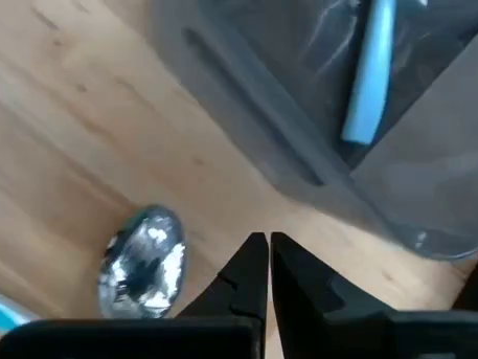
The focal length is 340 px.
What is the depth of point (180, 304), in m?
0.154
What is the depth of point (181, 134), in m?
0.153
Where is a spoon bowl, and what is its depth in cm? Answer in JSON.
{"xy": [144, 262], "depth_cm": 14.5}
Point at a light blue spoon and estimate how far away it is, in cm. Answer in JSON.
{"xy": [367, 74], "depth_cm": 16.5}
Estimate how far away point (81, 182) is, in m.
0.142
